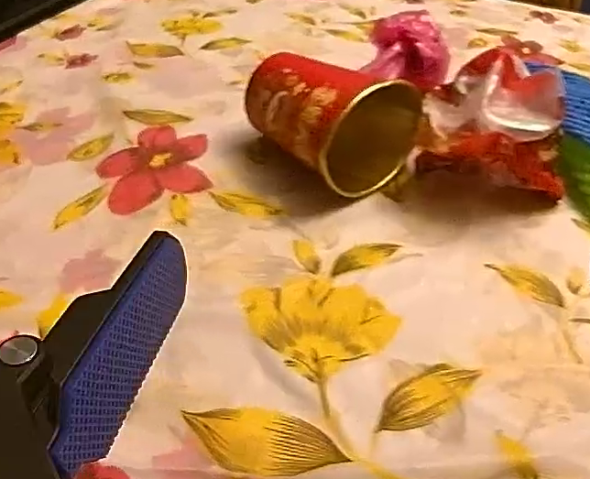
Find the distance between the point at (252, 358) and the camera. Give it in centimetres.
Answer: 22.2
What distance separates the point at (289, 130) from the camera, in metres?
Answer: 0.294
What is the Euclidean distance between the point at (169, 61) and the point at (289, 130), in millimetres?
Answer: 194
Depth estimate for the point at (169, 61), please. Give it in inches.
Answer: 17.1
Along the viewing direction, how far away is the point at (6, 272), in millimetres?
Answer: 249
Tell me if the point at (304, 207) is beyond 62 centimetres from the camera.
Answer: Nope
